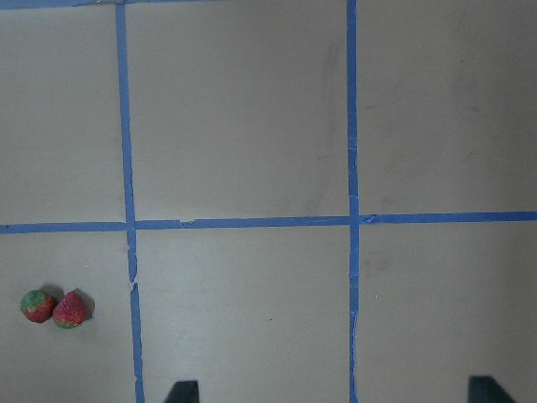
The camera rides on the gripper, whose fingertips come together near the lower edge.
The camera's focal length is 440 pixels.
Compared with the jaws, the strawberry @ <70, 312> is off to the left.
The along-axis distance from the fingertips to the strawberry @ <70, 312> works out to 301mm.
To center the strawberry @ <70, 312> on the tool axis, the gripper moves 256mm left and 61mm down.
